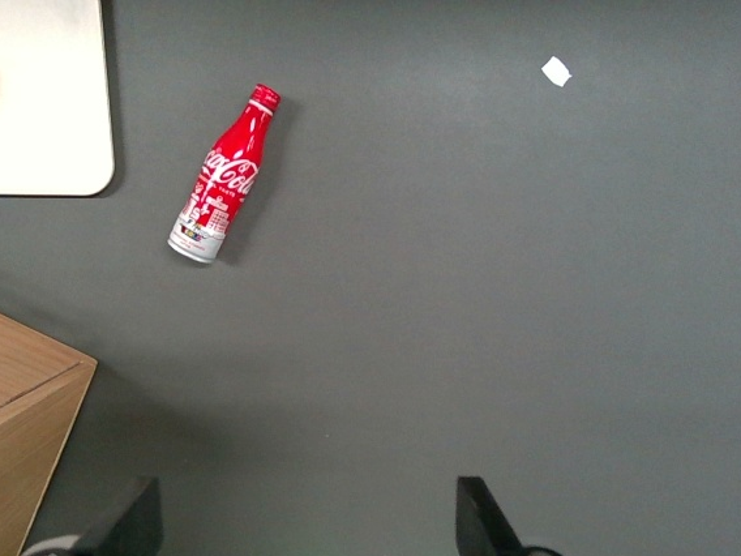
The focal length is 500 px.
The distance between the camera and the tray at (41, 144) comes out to 0.542 meters.
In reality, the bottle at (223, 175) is 0.053 meters wide.
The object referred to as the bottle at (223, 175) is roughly 0.188 meters long.
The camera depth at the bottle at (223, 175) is 0.491 meters.
